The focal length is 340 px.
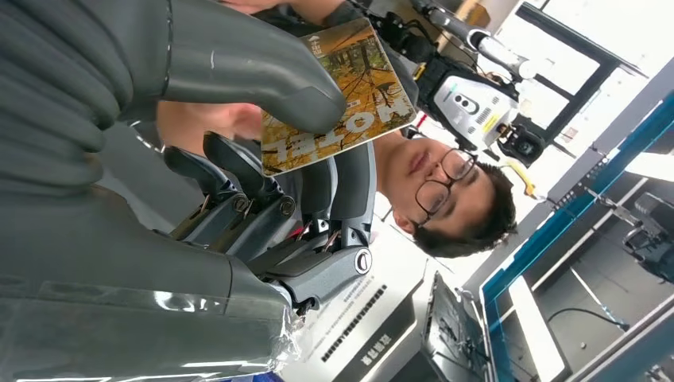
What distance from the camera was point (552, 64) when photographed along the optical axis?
120.93 inches

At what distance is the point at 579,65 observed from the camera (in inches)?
118.72

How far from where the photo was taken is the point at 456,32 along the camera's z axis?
1.528 m

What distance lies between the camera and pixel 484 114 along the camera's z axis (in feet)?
4.855

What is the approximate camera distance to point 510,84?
1.500m

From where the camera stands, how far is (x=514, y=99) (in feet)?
4.787

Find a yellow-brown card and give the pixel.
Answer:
(343, 89)

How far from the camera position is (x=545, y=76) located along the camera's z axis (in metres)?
3.104
